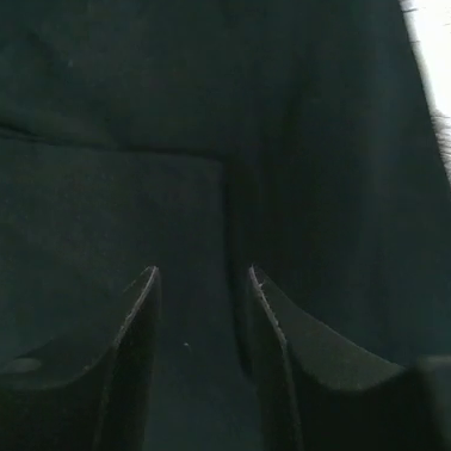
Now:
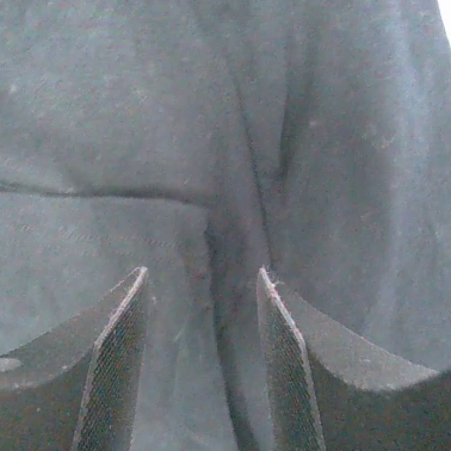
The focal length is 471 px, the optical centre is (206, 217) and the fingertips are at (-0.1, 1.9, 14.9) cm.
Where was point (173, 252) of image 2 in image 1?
[194, 198]
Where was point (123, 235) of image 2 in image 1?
[154, 184]
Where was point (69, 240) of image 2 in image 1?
[110, 188]
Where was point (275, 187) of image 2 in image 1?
[278, 150]
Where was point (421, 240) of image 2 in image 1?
[393, 204]
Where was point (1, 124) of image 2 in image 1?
[61, 91]
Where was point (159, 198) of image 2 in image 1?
[185, 155]
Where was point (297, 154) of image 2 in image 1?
[296, 128]
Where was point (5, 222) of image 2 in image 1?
[57, 171]
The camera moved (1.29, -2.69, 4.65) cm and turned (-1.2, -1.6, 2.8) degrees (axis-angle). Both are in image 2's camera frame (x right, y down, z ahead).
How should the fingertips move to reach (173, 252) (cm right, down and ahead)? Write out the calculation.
Same point in image 1: (194, 198)
Lens distortion: small
Without the rotation = (194, 198) rotated by (1.2, 1.6, -2.8) degrees = (206, 188)
Shift in y = 188 - 252 = -64 px
Pixels from centre = 188 - 217 = -29 px
Depth = (focal length * move down - pixels from centre * move ahead) / shift = (471 * (-2.69) - (-29) * 4.65) / (-64) = (-1266.99 - (-134.85)) / (-64) = -1132.14 / (-64) = 17.7 cm
Right of the camera = (x - centre x) * depth / focal length = (173 - 206) * 17.7 / 471 = -1.2 cm
Down from the camera = (y - centre y) * depth / focal length = (252 - 217) * 17.7 / 471 = 1.3 cm
From the fingertips = (right, down, depth) - fingertips = (-1.2, 1.3, 17.7) - (-0.1, 1.9, 14.9) = (-1.1, -0.6, 2.8) cm
If I closed now, would that point be between the fingertips? no
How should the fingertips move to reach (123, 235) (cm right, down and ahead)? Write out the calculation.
Same point in image 1: (154, 184)
Lens distortion: small
Without the rotation = (154, 184) rotated by (1.2, 1.6, -2.8) degrees = (165, 176)
Shift in y = 176 - 235 = -59 px
Pixels from centre = 176 - 217 = -41 px
Depth = (focal length * move down - pixels from centre * move ahead) / shift = (471 * (-2.69) - (-41) * 4.65) / (-59) = (-1266.99 - (-190.65)) / (-59) = -1076.34 / (-59) = 18.2 cm
Right of the camera = (x - centre x) * depth / focal length = (123 - 206) * 18.2 / 471 = -3.2 cm
Down from the camera = (y - centre y) * depth / focal length = (235 - 217) * 18.2 / 471 = 0.7 cm
From the fingertips = (right, down, depth) - fingertips = (-3.2, 0.7, 18.2) - (-0.1, 1.9, 14.9) = (-3.1, -1.2, 3.3) cm
If I closed now, would that point be between the fingertips? no
